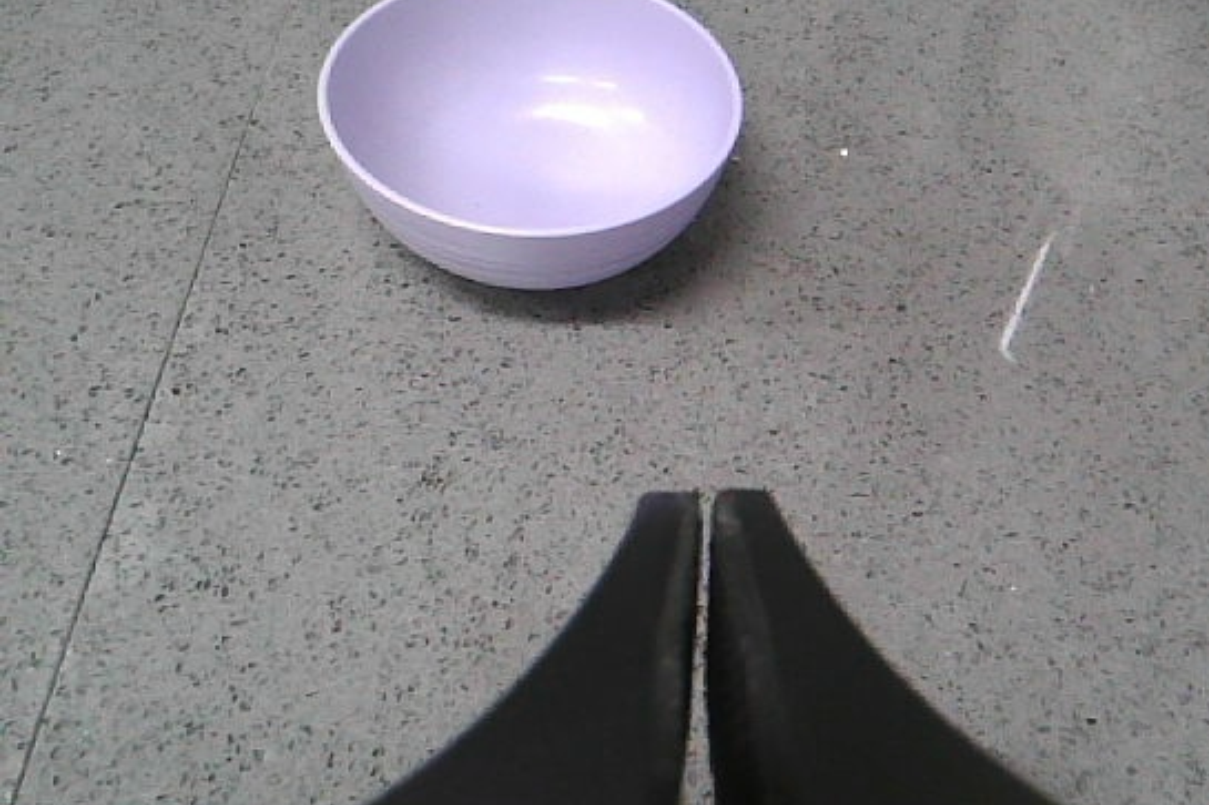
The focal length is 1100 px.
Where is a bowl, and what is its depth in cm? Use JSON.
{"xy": [529, 120], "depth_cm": 40.8}
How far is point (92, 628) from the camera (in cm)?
28.6
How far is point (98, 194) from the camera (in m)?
0.385
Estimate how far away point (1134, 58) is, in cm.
50.8
